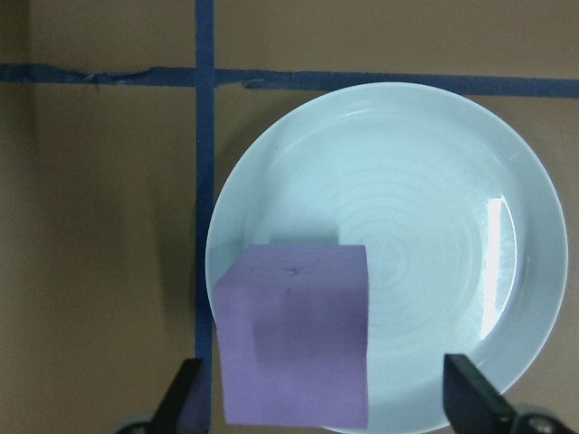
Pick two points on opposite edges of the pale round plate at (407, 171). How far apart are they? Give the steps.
True size ≈ 19.3 cm
Edges: (274, 125), (518, 377)
Size in pixels = sqrt((518 - 274)^2 + (377 - 125)^2) = 351 px
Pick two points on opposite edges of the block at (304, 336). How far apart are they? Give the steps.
True size ≈ 6.1 cm
Edges: (217, 336), (366, 336)
Size in pixels = 366 - 217 = 149 px
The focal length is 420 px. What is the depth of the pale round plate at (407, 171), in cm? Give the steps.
Depth = focal length * true size / size in pixels = 420 * 19.3 / 351 = 23.1 cm
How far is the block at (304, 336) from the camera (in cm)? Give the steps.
Depth = focal length * true size / size in pixels = 420 * 6.1 / 149 = 17.2 cm
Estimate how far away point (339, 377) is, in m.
0.171
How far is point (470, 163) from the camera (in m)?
0.228
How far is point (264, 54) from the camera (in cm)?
23.3
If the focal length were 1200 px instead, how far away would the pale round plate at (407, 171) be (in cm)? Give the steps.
Depth = focal length * true size / size in pixels = 1200 * 19.3 / 351 = 66.0 cm
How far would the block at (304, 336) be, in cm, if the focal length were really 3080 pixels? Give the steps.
Depth = focal length * true size / size in pixels = 3080 * 6.1 / 149 = 126.1 cm
